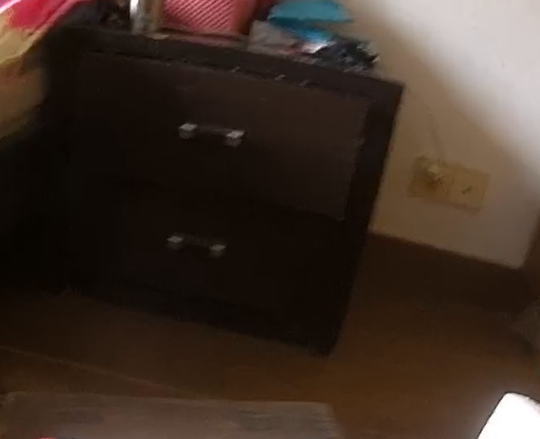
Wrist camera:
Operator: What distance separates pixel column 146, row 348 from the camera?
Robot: Around 37.7 in.
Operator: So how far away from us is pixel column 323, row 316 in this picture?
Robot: Around 40.4 in.
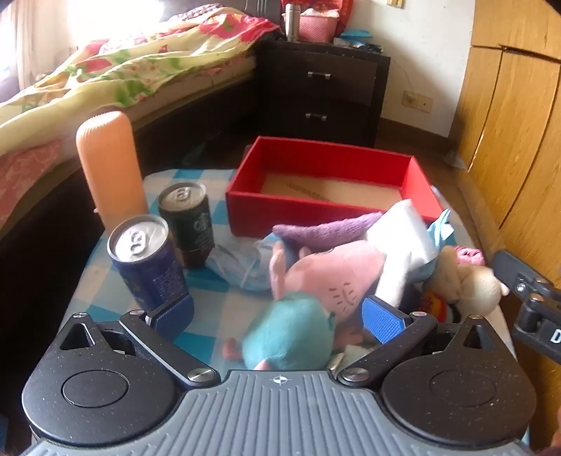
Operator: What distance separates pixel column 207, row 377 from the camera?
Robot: Around 2.4 in.
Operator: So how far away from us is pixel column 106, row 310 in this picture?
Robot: Around 9.8 in.
